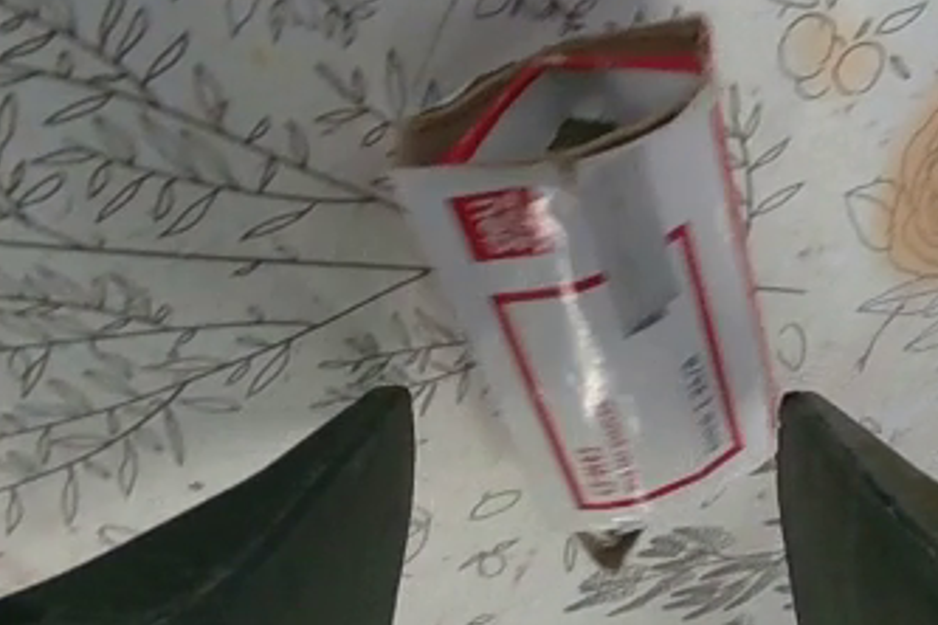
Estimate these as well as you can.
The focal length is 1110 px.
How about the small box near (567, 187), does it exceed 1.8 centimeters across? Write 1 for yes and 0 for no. 1
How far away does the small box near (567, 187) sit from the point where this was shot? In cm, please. 12.0 centimeters.
